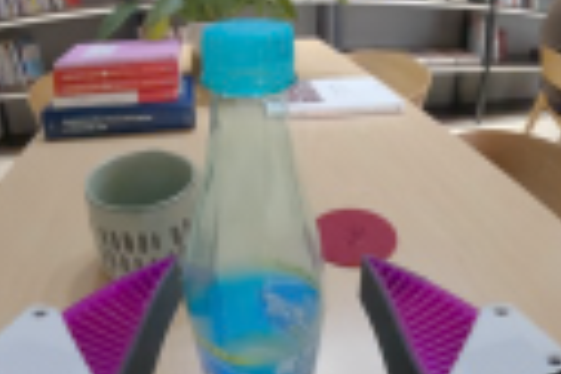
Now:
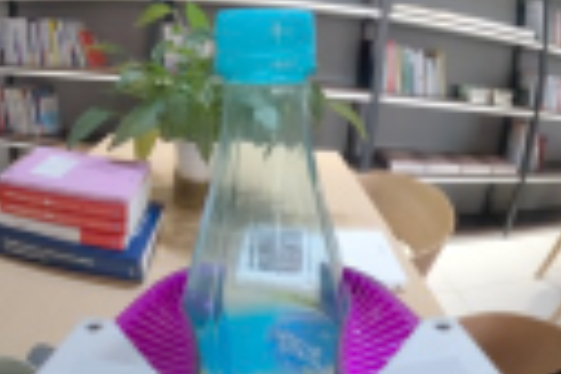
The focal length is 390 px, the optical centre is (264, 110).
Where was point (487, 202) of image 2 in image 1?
[456, 92]
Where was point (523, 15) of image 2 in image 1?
out of view
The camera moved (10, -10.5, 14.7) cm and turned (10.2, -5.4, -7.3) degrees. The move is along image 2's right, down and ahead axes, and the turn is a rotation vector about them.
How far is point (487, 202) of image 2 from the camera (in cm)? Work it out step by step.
Match in image 1: (456, 92)
Lens distortion: too large to triangulate
Estimated depth ~ 236.2 cm
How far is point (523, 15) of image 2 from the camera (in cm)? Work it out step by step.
Match in image 1: out of view, so can't triangulate
Estimated depth ~ 209.7 cm
